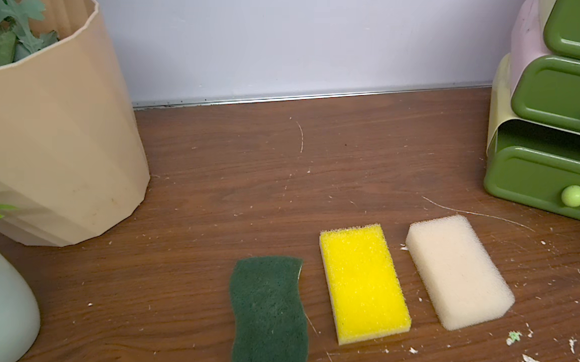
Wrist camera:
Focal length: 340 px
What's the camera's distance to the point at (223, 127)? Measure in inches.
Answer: About 21.1 in from the camera.
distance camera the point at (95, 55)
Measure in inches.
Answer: I'd say 12.7 in.
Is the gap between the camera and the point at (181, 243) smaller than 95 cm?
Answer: Yes
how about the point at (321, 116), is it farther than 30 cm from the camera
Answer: Yes
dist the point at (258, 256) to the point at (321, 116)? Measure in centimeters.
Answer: Straight line: 27.3 cm.
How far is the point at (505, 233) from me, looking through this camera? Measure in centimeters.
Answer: Maybe 37.3 cm.
